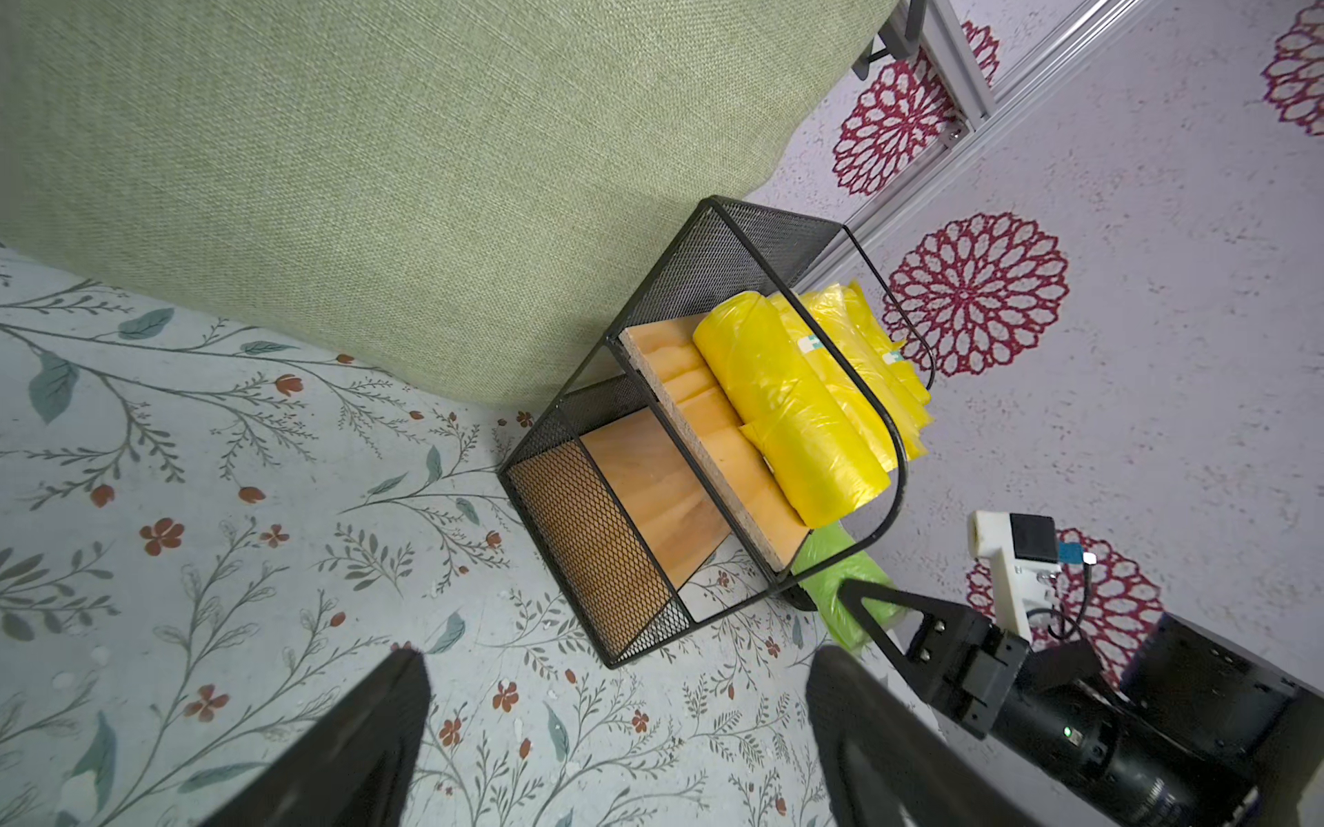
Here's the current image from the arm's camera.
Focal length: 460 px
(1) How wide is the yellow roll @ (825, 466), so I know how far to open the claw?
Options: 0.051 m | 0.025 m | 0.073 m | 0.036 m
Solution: 0.051 m
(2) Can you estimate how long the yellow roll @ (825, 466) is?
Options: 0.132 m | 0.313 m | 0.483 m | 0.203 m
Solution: 0.132 m
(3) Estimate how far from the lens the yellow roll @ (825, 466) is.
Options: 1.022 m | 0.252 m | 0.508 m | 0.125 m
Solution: 0.252 m
